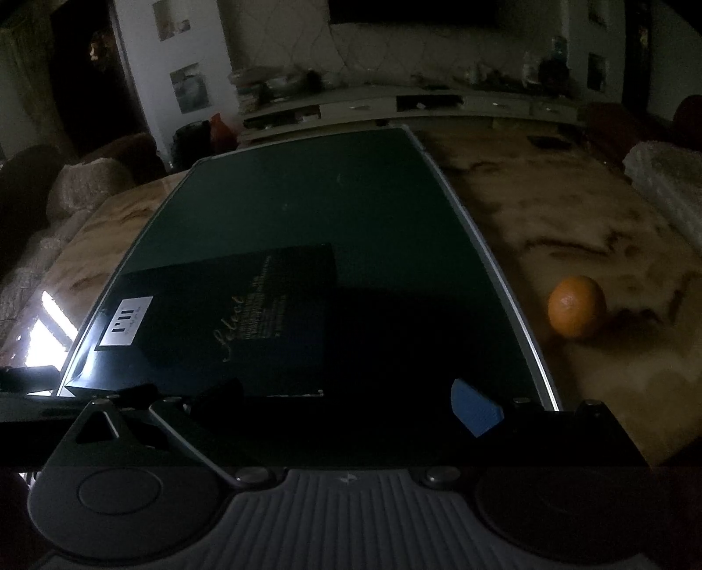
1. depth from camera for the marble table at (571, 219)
41.4cm.
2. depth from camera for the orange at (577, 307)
24.3cm.
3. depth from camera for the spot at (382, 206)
45.8cm.
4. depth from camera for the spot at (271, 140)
178.7cm.
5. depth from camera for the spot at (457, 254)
36.6cm.
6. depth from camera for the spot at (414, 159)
56.8cm.
